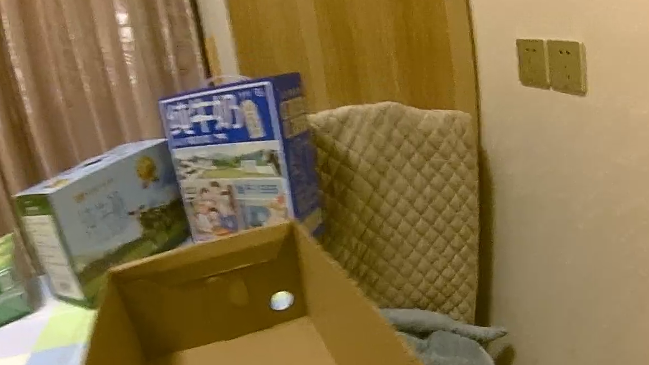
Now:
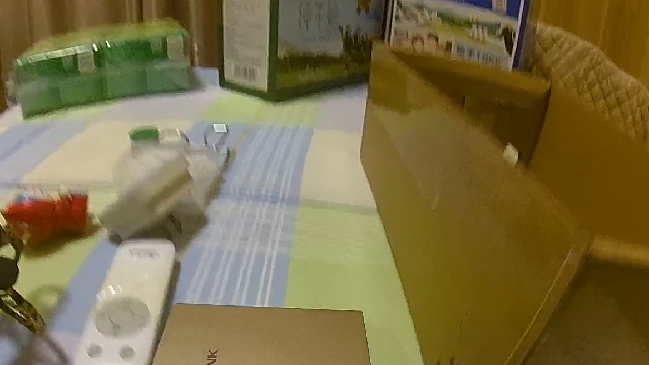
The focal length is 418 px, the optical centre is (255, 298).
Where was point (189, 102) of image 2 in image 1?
[29, 329]
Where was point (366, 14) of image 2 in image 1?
[156, 184]
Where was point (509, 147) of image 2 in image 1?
[278, 295]
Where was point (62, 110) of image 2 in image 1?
out of view
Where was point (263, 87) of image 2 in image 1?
[81, 298]
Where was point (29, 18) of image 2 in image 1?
out of view
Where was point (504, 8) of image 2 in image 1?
[261, 131]
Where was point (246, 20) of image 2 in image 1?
[47, 244]
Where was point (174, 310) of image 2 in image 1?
out of view
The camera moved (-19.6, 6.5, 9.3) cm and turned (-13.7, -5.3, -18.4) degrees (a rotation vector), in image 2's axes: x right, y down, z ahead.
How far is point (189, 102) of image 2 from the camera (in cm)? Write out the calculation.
Match in image 1: (29, 329)
Lens distortion: too large to triangulate
Depth ~ 53.5 cm
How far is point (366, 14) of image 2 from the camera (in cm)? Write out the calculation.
Match in image 1: (156, 184)
Lens distortion: too large to triangulate
Depth ~ 54.6 cm
